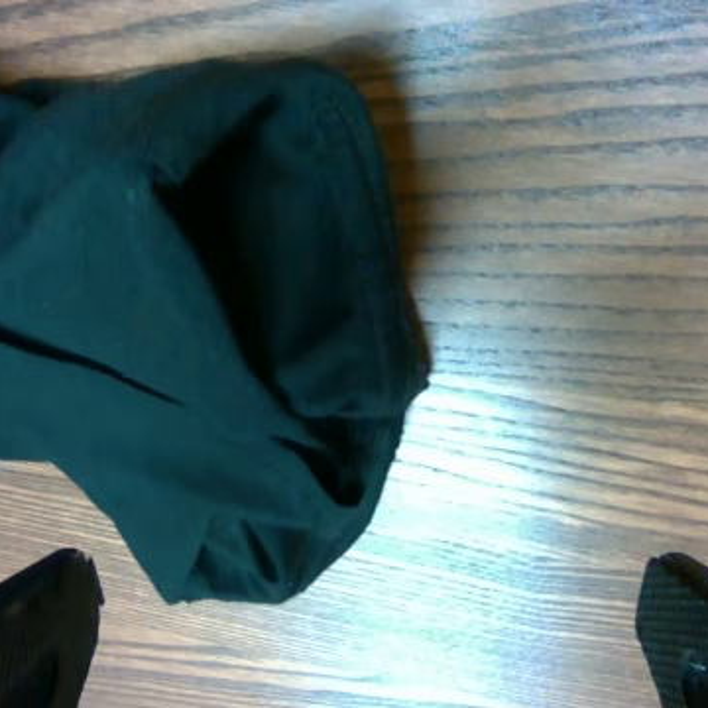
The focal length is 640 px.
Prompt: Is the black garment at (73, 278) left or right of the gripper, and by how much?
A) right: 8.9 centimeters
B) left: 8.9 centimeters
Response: B)

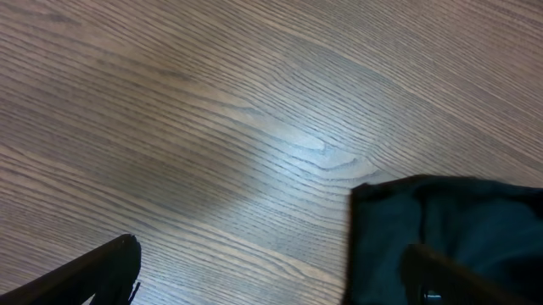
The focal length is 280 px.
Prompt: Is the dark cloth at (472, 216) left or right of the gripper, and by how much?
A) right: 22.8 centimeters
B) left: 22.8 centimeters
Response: A)

